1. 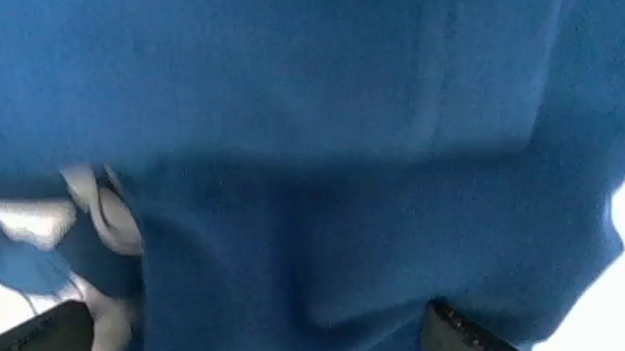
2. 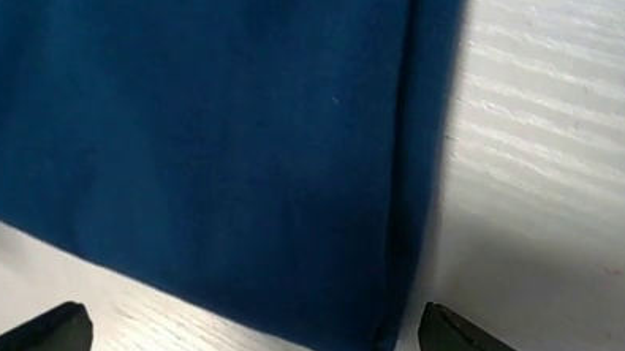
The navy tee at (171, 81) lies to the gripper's left.
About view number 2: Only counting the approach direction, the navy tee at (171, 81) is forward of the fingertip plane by 0.054 meters.
